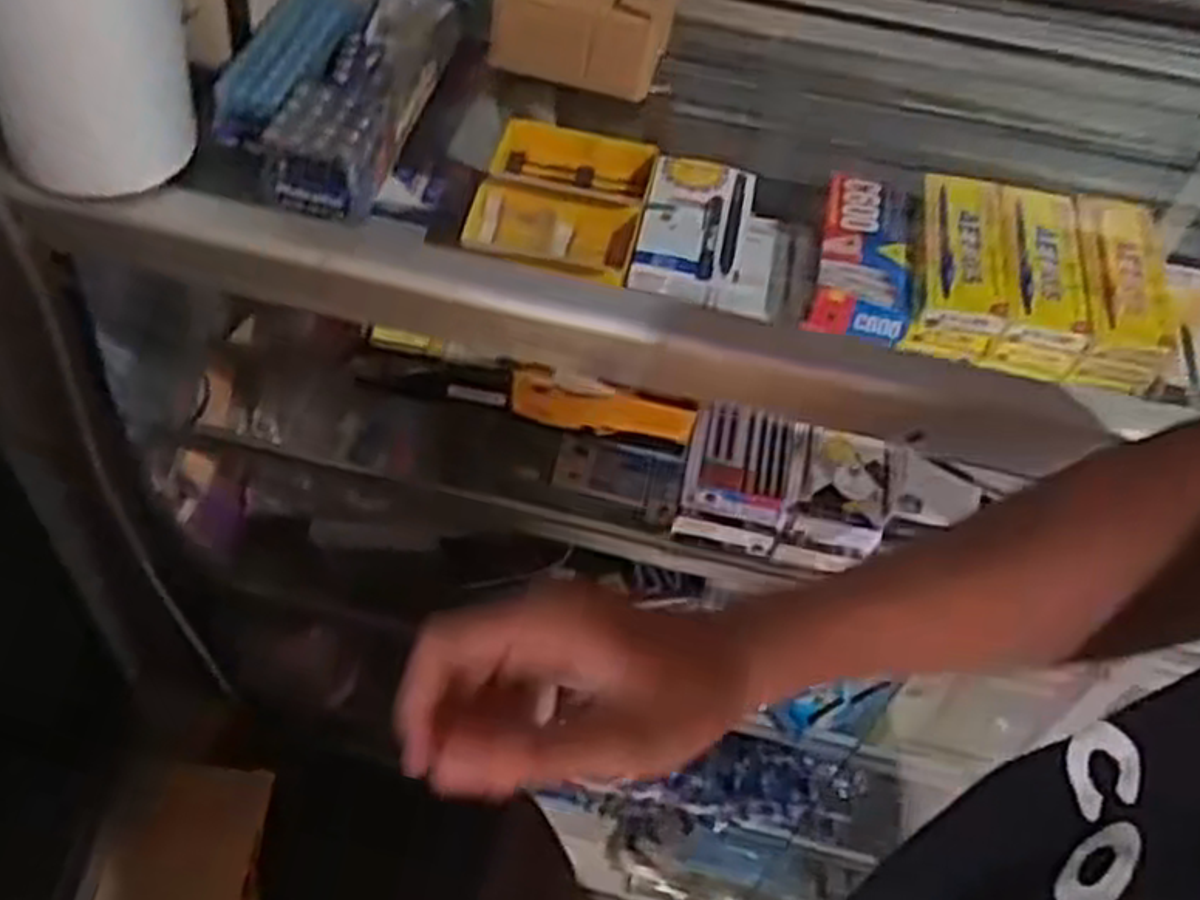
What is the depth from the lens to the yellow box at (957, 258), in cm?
83.5
